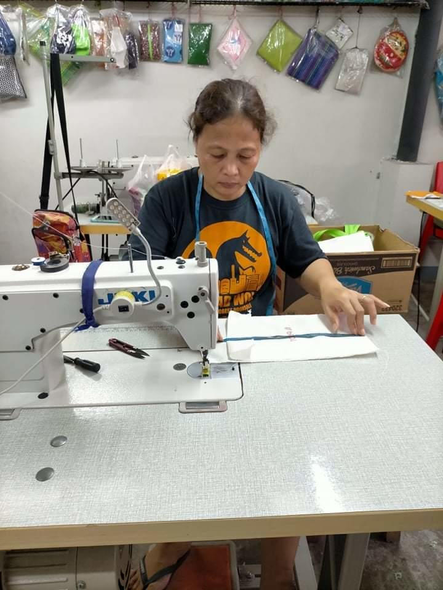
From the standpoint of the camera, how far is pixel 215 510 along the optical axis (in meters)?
0.65

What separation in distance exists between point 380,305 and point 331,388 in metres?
0.37

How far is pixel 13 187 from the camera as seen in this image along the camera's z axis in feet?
11.0

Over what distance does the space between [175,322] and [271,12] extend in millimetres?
2862

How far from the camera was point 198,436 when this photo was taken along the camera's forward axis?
0.79m

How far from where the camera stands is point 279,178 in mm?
3426

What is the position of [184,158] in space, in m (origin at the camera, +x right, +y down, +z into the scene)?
(-0.22, -0.82, 2.57)

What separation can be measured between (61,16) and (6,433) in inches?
114

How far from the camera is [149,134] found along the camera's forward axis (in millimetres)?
3217

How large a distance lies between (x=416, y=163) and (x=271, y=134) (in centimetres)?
235

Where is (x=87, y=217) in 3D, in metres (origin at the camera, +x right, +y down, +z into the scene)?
(-0.77, -0.44, 2.44)

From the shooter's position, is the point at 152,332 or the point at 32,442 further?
the point at 152,332

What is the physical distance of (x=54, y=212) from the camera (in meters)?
1.95

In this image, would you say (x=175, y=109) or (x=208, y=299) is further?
(x=175, y=109)

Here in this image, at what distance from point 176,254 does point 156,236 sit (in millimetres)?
99

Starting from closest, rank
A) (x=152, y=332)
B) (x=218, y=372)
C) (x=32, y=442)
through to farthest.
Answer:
(x=32, y=442)
(x=218, y=372)
(x=152, y=332)

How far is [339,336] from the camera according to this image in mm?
1124

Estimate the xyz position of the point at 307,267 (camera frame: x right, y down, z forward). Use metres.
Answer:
(0.28, -0.09, 1.40)

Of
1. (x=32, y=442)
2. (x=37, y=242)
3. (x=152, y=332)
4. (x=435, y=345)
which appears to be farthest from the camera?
(x=435, y=345)

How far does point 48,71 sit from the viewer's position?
2.40 m

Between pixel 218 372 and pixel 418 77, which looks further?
pixel 418 77

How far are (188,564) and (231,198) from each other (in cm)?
106

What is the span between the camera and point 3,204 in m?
3.38
